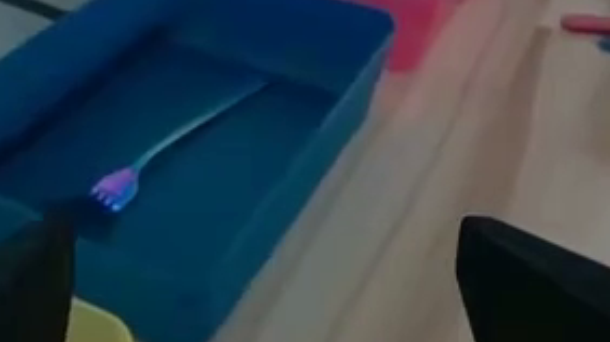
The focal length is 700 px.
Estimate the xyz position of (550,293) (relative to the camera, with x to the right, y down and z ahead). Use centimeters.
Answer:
(2.9, 1.4, 8.9)

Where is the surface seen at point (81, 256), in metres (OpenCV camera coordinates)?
(-0.096, 0.037, 0.293)

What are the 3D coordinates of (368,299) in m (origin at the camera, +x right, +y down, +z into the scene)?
(0.031, 0.064, 0.363)

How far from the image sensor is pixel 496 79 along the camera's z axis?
0.523 metres

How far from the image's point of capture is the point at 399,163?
44.4cm

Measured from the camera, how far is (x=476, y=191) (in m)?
0.431

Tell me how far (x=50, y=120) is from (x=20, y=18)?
1.893 meters

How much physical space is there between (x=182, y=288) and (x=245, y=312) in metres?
0.068

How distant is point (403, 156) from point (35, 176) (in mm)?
225

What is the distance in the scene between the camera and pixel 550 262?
0.093 m

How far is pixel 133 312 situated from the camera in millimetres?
309

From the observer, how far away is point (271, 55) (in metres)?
0.499

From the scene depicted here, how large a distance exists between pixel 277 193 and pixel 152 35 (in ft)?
0.772

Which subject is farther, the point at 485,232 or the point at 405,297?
the point at 405,297

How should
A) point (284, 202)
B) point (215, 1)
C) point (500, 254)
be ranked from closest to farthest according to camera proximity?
point (500, 254)
point (284, 202)
point (215, 1)

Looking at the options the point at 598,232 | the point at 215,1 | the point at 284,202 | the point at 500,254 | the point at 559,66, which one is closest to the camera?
the point at 500,254

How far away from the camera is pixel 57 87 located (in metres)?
0.427

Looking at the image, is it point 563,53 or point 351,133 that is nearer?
point 351,133

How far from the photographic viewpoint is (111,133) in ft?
1.426

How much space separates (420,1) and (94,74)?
22.8 centimetres

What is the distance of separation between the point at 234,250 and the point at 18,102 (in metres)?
0.187

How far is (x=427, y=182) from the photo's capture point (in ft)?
1.417

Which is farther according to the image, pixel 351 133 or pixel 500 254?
pixel 351 133
